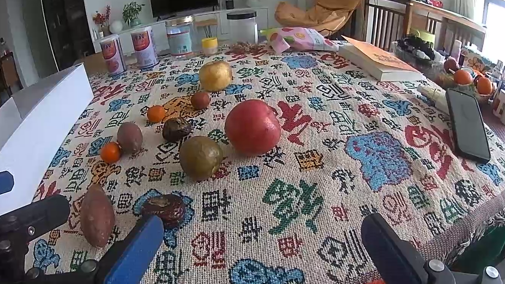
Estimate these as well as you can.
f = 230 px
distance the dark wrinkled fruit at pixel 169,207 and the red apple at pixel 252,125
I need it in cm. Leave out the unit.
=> 12.3
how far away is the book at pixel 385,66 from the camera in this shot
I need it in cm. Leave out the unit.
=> 45.6
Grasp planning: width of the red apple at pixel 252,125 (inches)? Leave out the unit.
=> 2.3
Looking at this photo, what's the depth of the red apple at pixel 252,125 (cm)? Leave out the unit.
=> 25.6
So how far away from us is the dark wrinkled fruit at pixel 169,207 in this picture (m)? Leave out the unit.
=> 0.207
